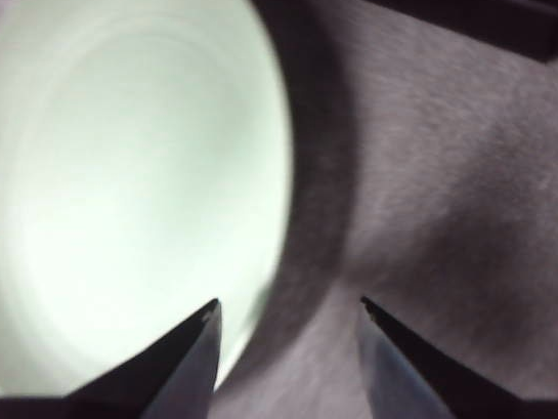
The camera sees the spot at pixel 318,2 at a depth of 168 mm.
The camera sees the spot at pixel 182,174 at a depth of 191 mm.
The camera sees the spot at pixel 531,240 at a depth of 127 mm.
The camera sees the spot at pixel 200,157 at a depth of 187 mm.
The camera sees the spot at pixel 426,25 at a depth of 147 mm.
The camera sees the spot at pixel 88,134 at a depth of 223 mm.
